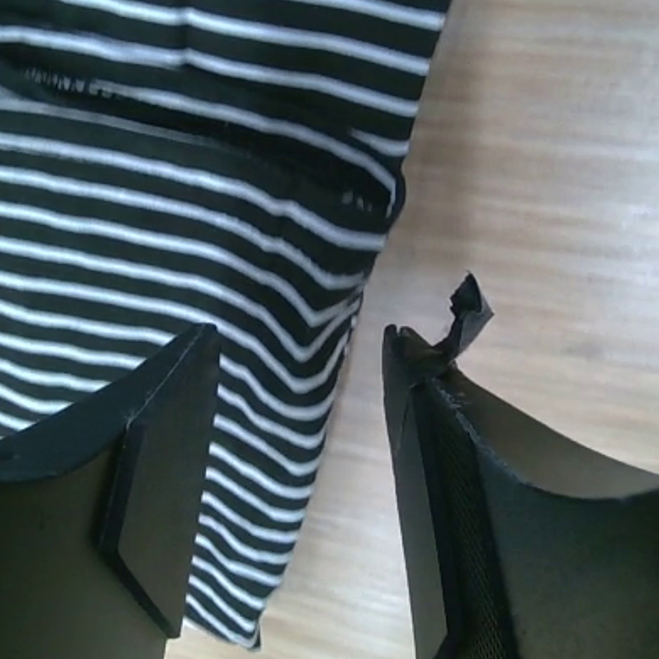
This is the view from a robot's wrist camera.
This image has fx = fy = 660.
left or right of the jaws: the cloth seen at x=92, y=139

Left, as far as I can tell.

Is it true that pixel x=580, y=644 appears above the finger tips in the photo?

No.

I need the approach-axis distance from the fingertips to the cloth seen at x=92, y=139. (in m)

About 0.042 metres.

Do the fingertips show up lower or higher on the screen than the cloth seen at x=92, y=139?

The fingertips are lower in the frame.

